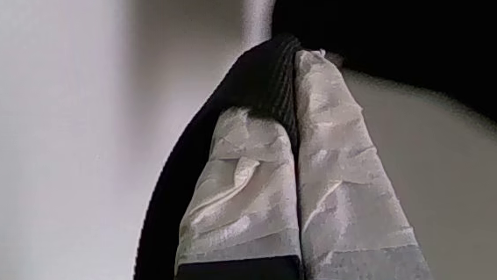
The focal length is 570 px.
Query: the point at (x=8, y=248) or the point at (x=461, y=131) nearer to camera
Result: The point at (x=8, y=248).
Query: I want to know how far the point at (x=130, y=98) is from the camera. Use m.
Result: 0.622 metres.
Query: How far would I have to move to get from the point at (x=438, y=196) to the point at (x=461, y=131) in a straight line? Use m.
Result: 0.084 metres.
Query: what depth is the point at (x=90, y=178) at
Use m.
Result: 0.611 metres.
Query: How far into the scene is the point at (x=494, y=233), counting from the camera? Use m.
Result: 0.640 metres.
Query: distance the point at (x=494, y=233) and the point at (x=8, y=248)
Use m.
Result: 0.510 metres.
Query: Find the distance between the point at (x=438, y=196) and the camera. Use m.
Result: 0.678 metres.
